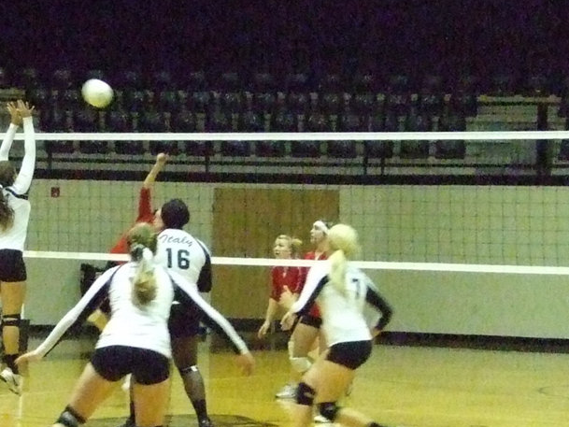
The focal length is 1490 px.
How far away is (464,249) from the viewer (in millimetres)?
22058

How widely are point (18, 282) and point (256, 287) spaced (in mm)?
13047

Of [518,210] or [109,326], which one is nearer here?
[109,326]

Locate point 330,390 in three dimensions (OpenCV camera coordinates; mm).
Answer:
(284, 1095, 9259)

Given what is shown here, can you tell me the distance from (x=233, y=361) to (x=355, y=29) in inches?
335

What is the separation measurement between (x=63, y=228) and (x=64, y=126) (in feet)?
5.20

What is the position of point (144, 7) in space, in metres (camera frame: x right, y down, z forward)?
(-2.42, -3.55, 25.75)

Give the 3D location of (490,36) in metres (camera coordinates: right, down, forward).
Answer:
(3.43, -2.93, 24.92)

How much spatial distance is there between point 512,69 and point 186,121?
18.4 feet

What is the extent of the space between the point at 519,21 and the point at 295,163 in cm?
482

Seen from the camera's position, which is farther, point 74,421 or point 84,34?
point 84,34

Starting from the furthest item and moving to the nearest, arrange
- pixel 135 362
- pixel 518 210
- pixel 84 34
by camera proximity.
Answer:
pixel 84 34 > pixel 518 210 > pixel 135 362

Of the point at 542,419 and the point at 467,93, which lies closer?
the point at 542,419

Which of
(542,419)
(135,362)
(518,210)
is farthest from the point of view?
(518,210)

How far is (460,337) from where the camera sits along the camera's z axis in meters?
23.1

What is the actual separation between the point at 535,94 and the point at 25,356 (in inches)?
652

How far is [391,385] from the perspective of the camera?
15800 mm

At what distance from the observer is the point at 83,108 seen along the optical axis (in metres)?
23.6

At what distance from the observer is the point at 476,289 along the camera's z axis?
75.1ft

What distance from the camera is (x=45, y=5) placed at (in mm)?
25745

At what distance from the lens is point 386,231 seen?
22791mm

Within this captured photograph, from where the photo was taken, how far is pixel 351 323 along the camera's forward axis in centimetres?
923

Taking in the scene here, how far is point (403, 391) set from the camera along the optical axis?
15.2 metres
